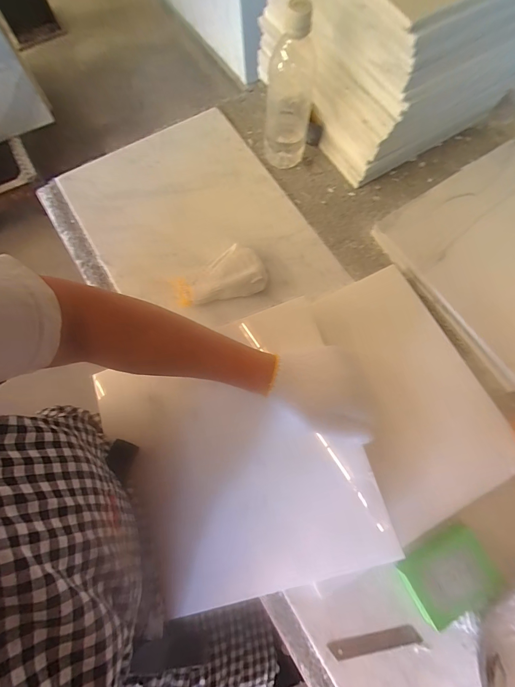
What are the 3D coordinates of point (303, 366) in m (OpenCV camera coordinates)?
(0.049, 0.024, 0.348)

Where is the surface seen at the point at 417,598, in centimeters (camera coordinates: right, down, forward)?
(17.3, 27.6, 35.3)

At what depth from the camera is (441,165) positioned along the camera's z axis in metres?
0.544

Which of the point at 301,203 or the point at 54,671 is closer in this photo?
the point at 54,671

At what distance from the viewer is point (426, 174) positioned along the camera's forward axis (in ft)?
1.775

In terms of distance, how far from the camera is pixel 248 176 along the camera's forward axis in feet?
1.735

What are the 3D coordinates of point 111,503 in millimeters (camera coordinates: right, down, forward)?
(-120, 131, 268)

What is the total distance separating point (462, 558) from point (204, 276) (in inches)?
18.09

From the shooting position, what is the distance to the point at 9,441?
21.0 centimetres

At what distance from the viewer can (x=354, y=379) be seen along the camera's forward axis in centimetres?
34.3

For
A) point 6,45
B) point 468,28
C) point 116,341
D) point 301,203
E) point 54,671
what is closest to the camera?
point 54,671

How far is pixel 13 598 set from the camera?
17.1cm

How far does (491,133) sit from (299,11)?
0.427 m

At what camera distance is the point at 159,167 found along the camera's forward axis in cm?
53.3

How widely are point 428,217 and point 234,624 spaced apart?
2.085 feet

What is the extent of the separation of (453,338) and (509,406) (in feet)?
0.369

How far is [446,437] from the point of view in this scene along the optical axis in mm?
412

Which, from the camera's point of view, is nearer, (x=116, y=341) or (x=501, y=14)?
(x=116, y=341)

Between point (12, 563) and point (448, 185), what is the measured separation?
0.650m

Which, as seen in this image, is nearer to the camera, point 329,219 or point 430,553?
point 430,553

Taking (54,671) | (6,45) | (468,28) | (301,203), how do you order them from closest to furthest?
(54,671)
(468,28)
(301,203)
(6,45)

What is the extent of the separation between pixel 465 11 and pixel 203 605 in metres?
0.703

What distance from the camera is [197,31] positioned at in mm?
1334
